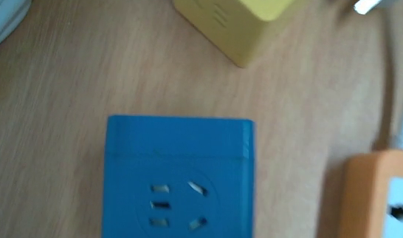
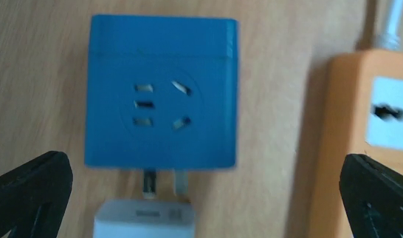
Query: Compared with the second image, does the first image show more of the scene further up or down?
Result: up
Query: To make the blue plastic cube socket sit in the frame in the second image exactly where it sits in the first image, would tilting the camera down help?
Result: no
